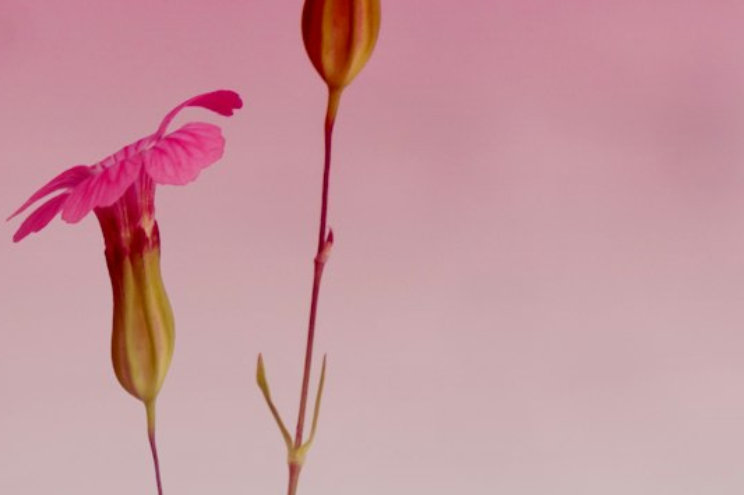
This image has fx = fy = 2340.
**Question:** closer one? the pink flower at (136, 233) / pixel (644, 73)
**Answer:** The pink flower at (136, 233), by the look of it.

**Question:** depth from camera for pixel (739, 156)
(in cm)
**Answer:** It's 19.3 centimeters away.

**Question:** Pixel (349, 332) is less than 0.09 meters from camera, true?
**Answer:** no

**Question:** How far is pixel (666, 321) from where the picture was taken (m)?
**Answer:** Roughly 0.193 meters.

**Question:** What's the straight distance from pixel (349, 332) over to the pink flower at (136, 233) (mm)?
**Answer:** About 45 millimeters, straight-line.

